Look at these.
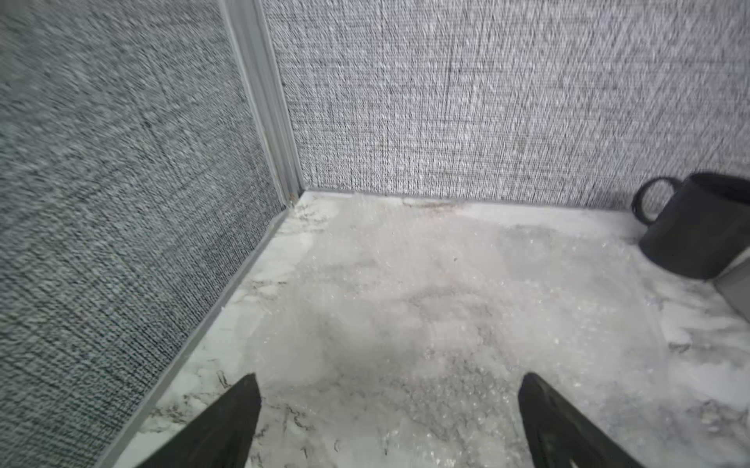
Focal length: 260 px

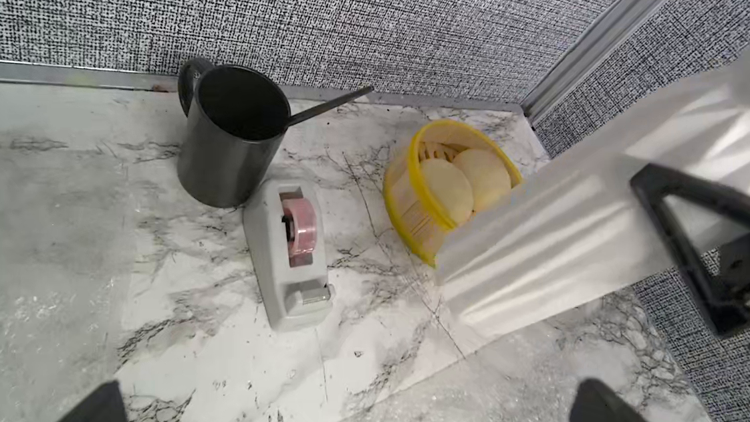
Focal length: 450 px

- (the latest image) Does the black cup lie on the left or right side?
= left
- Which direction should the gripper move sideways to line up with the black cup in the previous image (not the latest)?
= right
